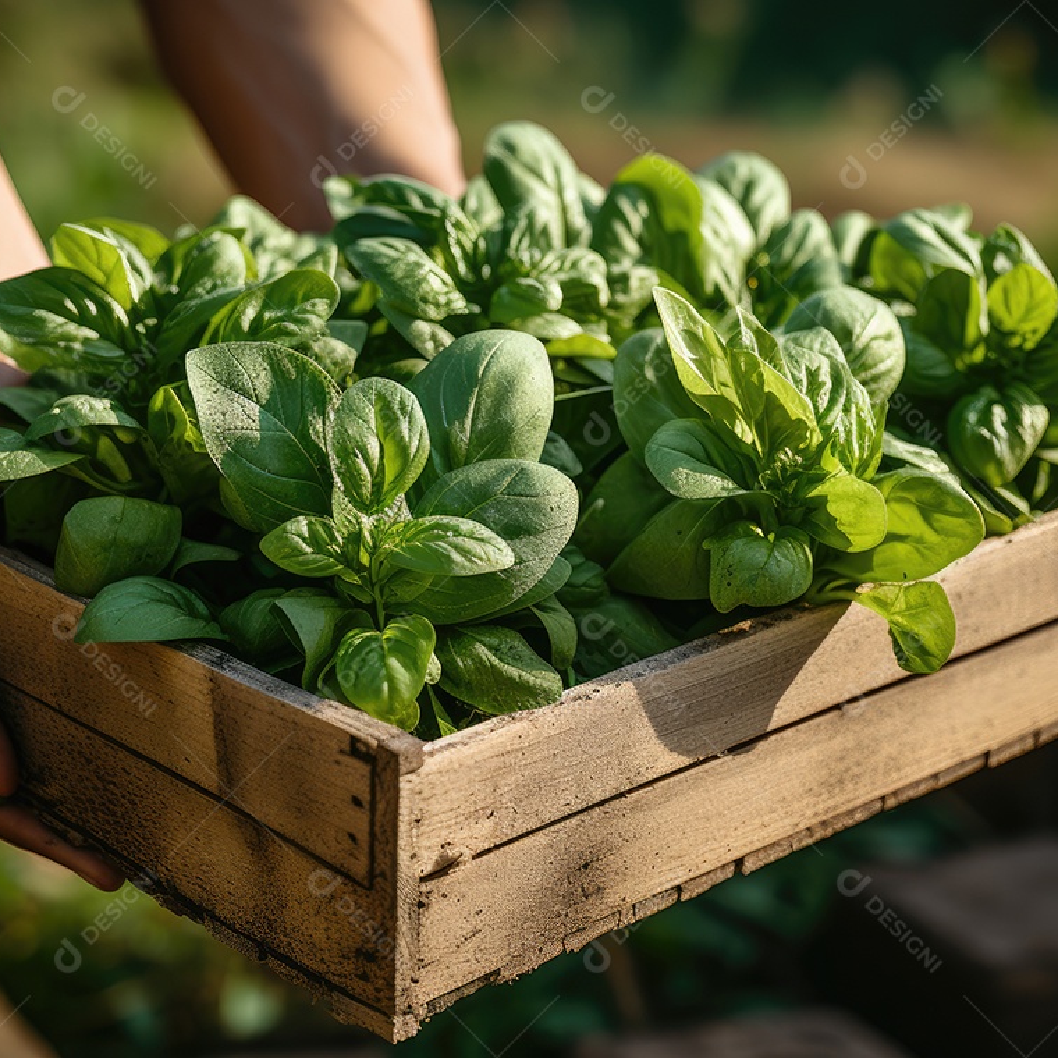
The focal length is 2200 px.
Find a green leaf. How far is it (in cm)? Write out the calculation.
Position in the image: (266, 428)
Opposite edges: (233, 343), (298, 514)
Apparent size = sqrt((298 - 233)^2 + (514 - 343)^2) = 183 px
True size: about 6.5 cm
Distance from the camera = focal length * true size / apparent size = 2200 * 6.5 / 183 = 78.1 cm
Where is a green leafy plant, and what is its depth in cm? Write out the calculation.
Position in the image: (774, 476)
Opposite edges: (617, 375), (951, 616)
Apparent size = sqrt((951 - 617)^2 + (616 - 375)^2) = 412 px
True size: about 15.2 cm
Distance from the camera = focal length * true size / apparent size = 2200 * 15.2 / 412 = 81.2 cm
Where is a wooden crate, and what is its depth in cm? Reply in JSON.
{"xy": [568, 771], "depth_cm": 75.7}
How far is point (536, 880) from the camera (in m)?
0.765
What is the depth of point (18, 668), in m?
0.852
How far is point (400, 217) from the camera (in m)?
0.924
